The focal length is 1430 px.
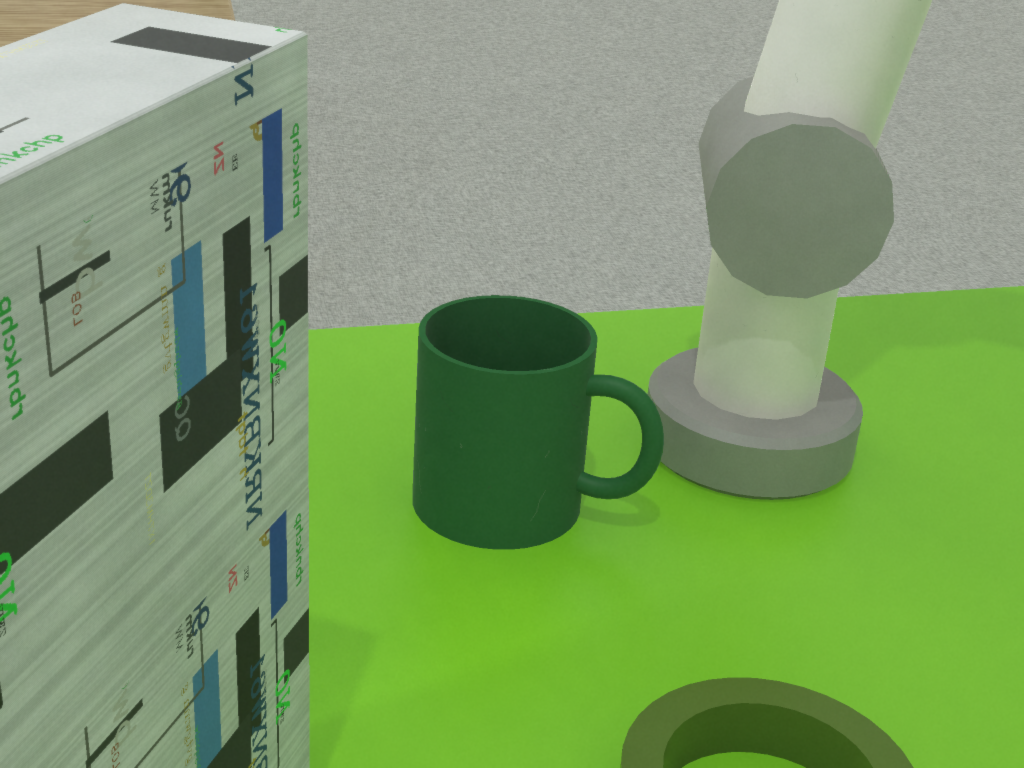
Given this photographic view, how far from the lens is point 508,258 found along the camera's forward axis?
2610 mm

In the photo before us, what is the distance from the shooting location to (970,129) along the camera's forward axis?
351.0 centimetres

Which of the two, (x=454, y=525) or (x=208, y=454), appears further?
(x=454, y=525)

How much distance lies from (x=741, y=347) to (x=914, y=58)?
144.40 inches

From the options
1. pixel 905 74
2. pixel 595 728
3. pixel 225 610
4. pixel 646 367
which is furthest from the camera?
pixel 905 74

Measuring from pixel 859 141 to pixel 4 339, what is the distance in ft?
1.442

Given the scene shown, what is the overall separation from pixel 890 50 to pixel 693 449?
0.686ft

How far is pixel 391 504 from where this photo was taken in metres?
0.681

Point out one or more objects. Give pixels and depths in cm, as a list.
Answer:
- mug (513, 422): 62.3 cm

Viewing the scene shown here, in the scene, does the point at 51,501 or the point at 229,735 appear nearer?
the point at 51,501

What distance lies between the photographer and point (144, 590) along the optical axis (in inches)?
13.87

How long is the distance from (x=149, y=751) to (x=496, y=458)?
11.01 inches

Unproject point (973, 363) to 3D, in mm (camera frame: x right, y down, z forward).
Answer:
(277, -12, 859)

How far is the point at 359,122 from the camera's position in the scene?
325.2cm

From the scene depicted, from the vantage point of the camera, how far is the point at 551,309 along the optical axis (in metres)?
0.676

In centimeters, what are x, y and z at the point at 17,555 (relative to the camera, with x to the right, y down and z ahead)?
(-10.3, 3.6, 29.7)

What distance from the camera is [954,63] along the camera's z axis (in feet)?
13.352

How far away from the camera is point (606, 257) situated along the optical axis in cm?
264.4
